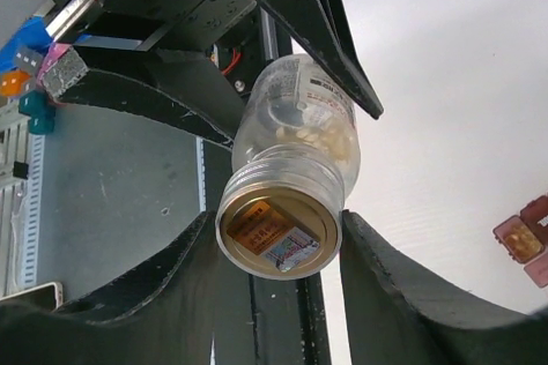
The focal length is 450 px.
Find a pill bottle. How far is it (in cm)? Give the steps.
Position in the image: (296, 144)
Endpoints: (233, 153), (354, 183)
Size in pixels = √((354 − 233)² + (183 − 153)²) = 125 px
Physical size ≈ 4.6 cm
Distance = focal length × physical size / size in pixels = 450 × 4.6 / 125 = 16.6 cm
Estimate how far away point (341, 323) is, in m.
0.48
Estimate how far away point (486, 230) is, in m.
0.43
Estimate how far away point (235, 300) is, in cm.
54.0
